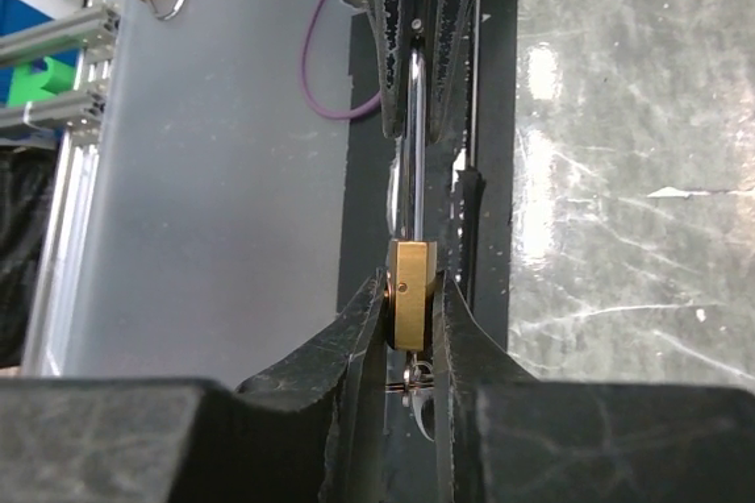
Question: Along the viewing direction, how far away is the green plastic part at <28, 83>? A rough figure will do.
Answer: 0.74 m

